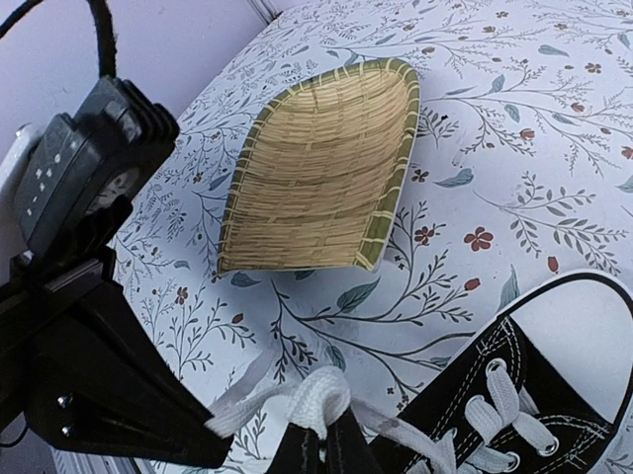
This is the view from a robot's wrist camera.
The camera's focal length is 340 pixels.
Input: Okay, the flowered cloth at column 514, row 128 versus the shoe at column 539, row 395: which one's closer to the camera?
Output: The shoe
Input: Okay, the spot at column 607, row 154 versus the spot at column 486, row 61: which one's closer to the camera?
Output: The spot at column 607, row 154
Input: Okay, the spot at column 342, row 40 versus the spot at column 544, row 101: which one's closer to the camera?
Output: The spot at column 544, row 101
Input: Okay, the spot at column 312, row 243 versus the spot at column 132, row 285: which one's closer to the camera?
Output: The spot at column 312, row 243
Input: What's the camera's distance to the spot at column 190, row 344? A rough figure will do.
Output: 0.26 m
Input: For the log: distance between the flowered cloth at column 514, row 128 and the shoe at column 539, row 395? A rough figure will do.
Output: 0.19 m
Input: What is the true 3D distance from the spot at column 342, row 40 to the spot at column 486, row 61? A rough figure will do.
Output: 0.22 m
